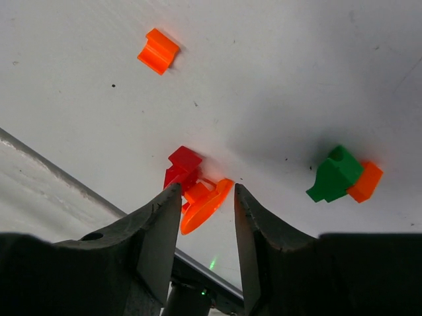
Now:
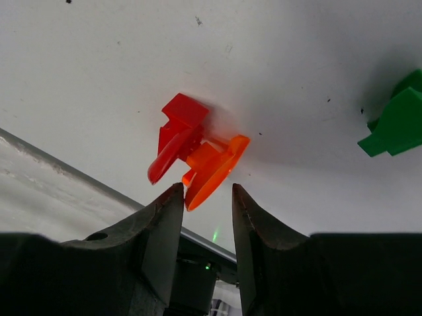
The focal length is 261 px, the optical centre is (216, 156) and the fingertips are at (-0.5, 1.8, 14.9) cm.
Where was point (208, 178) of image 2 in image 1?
[199, 209]
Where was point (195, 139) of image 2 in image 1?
[192, 179]
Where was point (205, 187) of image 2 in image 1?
[197, 215]
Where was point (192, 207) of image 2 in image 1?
[186, 231]
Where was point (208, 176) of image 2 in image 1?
[200, 207]
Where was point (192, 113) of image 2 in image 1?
[190, 160]
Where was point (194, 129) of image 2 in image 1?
[191, 173]
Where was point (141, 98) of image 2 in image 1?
[154, 147]
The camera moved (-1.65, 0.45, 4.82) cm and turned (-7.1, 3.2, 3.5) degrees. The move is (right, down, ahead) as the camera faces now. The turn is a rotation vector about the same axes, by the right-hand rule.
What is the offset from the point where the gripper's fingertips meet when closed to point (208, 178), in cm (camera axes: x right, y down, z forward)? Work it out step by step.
In image 1: (199, 209)
Lens distortion: small
Without the rotation = (199, 209) rotated by (7.1, -3.2, -3.5) degrees = (187, 178)
Shift in x = 187 - 208 = -21 px
Pixels from centre = 187 - 216 = -29 px
Depth = (focal length * move right - pixels from centre * move ahead) / shift = (261 * (-1.65) - (-29) * 4.82) / (-21) = (-430.65 - (-139.78)) / (-21) = -290.87 / (-21) = 13.9 cm
Right of the camera = (x - centre x) * depth / focal length = (208 - 216) * 13.9 / 261 = -0.4 cm
Down from the camera = (y - centre y) * depth / focal length = (178 - 156) * 13.9 / 261 = 1.2 cm
Offset = (right, down, depth) - fingertips = (-0.4, 1.2, 13.9) - (-0.5, 1.8, 14.9) = (0.1, -0.6, -1.0) cm
Between the fingers? maybe
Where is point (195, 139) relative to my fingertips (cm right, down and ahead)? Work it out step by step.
In image 1: (192, 179)
Lens distortion: small
Without the rotation = (192, 179) rotated by (7.1, -3.2, -3.5) degrees = (178, 149)
Shift in x = 178 - 195 = -17 px
Pixels from centre = 178 - 216 = -38 px
Depth = (focal length * move right - pixels from centre * move ahead) / shift = (261 * (-1.65) - (-38) * 4.82) / (-17) = (-430.65 - (-183.16)) / (-17) = -247.49 / (-17) = 14.6 cm
Right of the camera = (x - centre x) * depth / focal length = (195 - 216) * 14.6 / 261 = -1.2 cm
Down from the camera = (y - centre y) * depth / focal length = (139 - 156) * 14.6 / 261 = -1.0 cm
Offset = (right, down, depth) - fingertips = (-1.2, -1.0, 14.6) - (-0.5, 1.8, 14.9) = (-0.7, -2.8, -0.3) cm
Between the fingers? no
